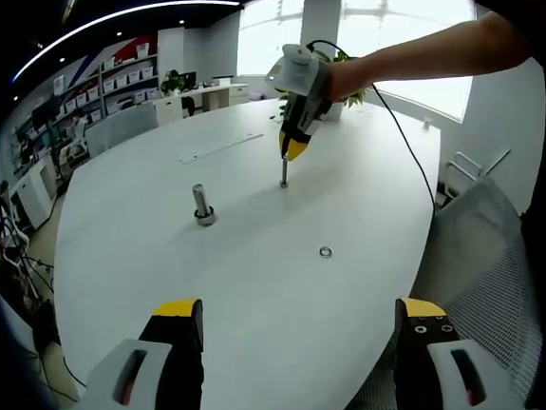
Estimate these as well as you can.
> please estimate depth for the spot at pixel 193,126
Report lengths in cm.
81.3 centimeters
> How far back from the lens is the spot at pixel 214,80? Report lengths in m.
3.083 meters
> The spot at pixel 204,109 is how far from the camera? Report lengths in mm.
2945 millimeters
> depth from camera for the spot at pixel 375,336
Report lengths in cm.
17.1 centimeters
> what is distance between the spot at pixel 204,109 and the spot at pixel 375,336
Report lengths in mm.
3504 millimeters
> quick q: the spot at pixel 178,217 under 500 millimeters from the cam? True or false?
true
